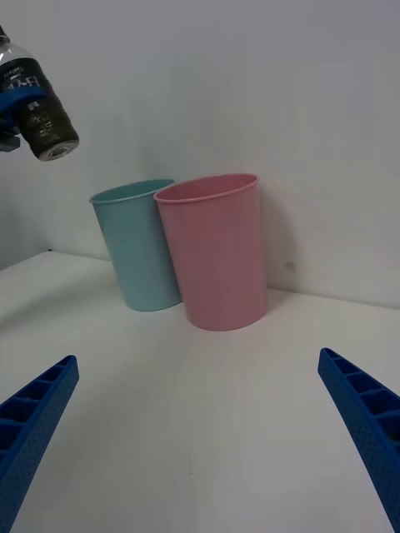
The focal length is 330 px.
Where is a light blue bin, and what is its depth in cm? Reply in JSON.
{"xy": [138, 245], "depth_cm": 56.9}
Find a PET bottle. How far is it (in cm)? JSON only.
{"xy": [38, 107], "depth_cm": 35.9}
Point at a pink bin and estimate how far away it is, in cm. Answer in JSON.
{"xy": [218, 250], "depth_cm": 46.9}
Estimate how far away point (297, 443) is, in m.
0.333
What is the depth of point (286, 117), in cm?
48.4
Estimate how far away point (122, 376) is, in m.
0.475
